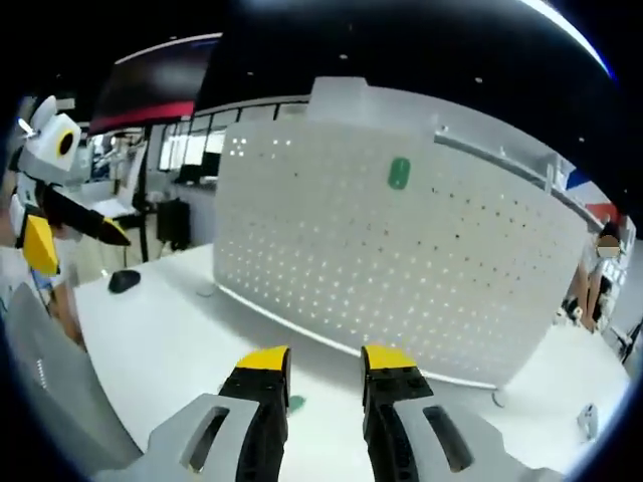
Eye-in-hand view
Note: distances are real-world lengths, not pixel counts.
pixel (386, 217) to pixel (343, 240) dist	7.3 centimetres
distance camera to pixel (253, 370)	7.8 centimetres
spatial distance pixel (307, 192) to pixel (253, 370)	27.9 centimetres
